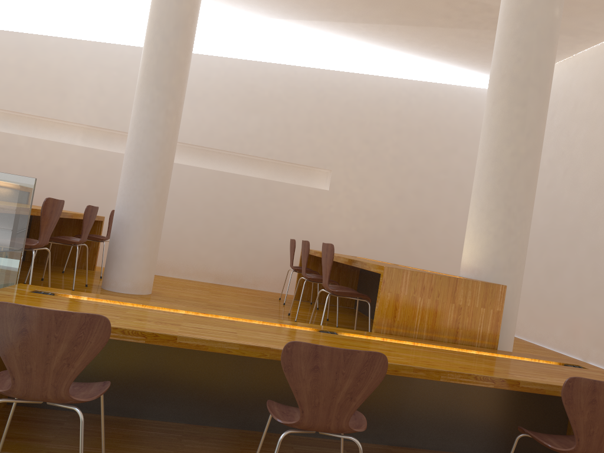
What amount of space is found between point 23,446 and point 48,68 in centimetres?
517

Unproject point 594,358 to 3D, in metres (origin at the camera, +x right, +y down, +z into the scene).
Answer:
(2.64, 1.19, 4.72)

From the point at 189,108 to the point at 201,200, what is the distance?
1.14 m

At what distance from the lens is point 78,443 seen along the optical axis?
2.32 m

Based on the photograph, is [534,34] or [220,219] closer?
[534,34]

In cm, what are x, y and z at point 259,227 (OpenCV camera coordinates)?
(-53, 1, 653)

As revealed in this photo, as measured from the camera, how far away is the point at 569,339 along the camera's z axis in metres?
5.09

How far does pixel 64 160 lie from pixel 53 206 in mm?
3244

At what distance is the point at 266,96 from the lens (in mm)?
6552

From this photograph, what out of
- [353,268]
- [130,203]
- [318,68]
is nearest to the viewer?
[130,203]

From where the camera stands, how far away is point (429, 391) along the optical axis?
9.70 feet

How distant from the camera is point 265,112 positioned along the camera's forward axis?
6.55 m

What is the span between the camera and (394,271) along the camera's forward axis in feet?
9.80

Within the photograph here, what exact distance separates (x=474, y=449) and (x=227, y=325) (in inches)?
65.6

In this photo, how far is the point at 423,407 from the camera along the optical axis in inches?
116

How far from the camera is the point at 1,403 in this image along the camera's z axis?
2.55 meters

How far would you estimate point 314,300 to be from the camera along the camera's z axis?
610 cm

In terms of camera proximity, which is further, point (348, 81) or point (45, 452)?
point (348, 81)

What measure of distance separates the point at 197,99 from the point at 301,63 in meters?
1.41

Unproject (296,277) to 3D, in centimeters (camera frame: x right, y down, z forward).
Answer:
(-6, 59, 610)

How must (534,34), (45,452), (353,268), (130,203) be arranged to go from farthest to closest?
(353,268)
(130,203)
(534,34)
(45,452)

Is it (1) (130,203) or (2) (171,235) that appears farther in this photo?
(2) (171,235)

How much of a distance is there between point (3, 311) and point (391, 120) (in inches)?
227
